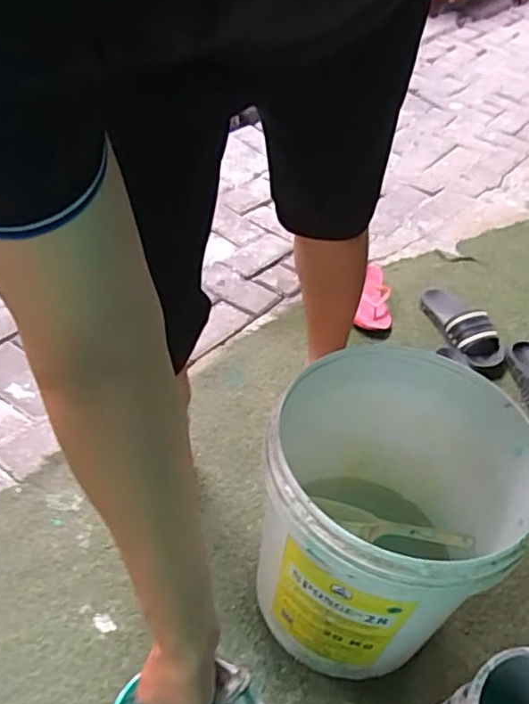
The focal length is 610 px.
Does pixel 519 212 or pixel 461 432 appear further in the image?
pixel 519 212

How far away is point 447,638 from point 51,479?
683mm

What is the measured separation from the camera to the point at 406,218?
1889 millimetres

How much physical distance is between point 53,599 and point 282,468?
0.468 m

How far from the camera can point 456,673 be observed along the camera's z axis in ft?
2.745

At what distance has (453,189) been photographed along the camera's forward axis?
2.107 metres

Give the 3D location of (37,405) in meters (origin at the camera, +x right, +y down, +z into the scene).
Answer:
(-0.437, 0.105, 1.168)

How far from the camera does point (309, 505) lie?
59.6cm

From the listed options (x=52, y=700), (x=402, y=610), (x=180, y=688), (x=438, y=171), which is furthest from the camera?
(x=438, y=171)

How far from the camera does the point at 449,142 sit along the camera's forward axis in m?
2.450

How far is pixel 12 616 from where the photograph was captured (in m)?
0.842

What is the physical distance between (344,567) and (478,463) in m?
0.312

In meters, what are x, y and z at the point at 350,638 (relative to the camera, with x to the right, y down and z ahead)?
(0.103, 0.346, 0.710)

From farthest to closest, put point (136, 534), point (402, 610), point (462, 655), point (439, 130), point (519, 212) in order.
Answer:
point (439, 130) > point (519, 212) > point (462, 655) > point (402, 610) > point (136, 534)

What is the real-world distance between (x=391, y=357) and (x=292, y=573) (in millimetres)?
305

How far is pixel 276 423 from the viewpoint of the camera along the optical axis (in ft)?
2.212

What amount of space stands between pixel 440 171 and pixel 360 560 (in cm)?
191.7

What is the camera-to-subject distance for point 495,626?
0.900 metres

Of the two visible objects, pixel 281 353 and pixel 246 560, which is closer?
pixel 246 560

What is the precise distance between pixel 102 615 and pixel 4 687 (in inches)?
5.87

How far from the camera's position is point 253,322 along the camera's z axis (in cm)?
140.9

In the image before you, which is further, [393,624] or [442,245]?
[442,245]

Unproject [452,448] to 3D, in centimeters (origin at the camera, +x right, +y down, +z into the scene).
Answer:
(25.6, 13.2, 81.8)
